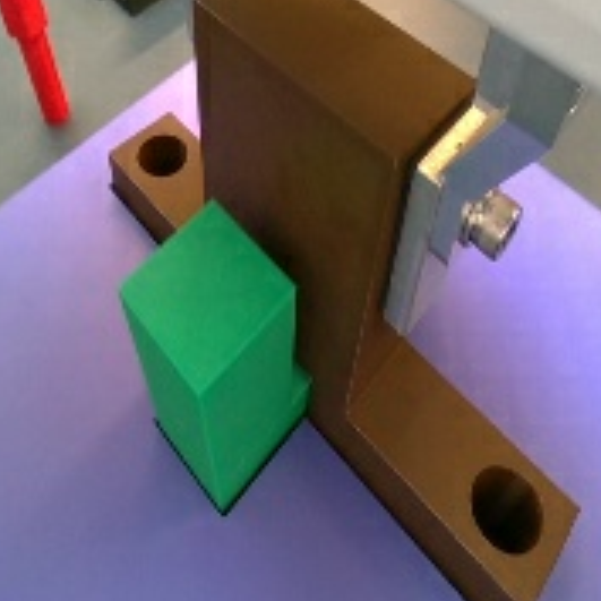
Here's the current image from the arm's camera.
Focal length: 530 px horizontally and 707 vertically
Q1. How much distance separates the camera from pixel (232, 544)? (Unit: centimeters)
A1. Around 15.1 cm.

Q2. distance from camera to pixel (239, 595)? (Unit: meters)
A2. 0.145 m or so.

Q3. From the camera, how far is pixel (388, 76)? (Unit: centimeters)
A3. It's roughly 12.1 cm from the lens.

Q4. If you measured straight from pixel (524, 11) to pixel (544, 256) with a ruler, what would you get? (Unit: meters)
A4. 0.151 m or so.

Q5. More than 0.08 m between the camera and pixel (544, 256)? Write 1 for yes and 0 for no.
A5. 1

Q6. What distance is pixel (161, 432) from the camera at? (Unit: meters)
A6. Pixel (161, 432) sits about 0.165 m away.

